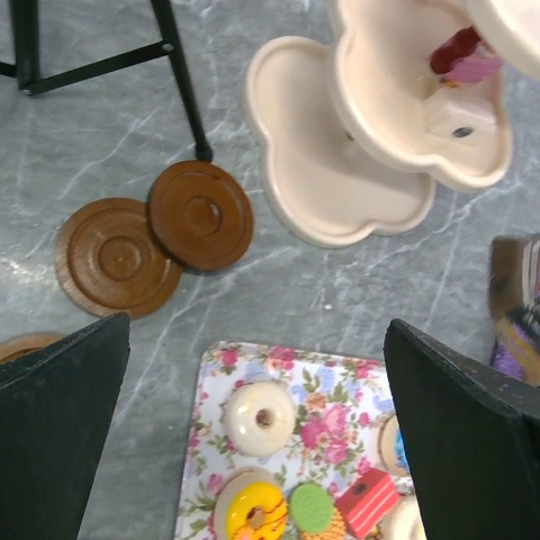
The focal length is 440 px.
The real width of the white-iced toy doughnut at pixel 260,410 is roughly 6.8 cm.
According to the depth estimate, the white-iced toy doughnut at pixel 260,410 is 41.9 cm from the camera.
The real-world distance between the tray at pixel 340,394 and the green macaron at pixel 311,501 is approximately 11.1 cm.
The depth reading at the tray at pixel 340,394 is 48.1 cm.
